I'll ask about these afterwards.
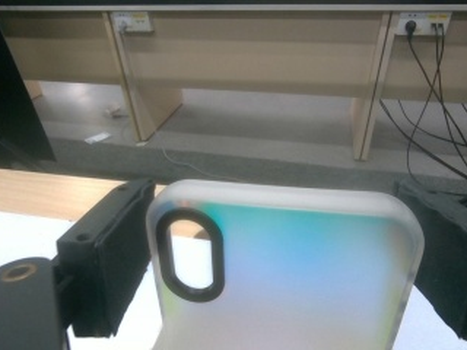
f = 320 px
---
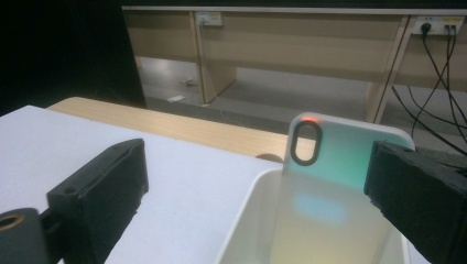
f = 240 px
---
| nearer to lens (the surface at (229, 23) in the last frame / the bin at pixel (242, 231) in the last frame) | the bin at pixel (242, 231) in the last frame |
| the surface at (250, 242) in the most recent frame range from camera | 19 centimetres |
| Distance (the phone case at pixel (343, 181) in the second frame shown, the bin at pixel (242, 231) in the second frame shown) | 8 centimetres |
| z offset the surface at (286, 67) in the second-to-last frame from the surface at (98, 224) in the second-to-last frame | 136 centimetres |
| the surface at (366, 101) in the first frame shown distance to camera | 143 centimetres |
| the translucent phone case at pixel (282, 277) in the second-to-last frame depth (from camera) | 8 centimetres |
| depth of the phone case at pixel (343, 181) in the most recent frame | 16 centimetres |
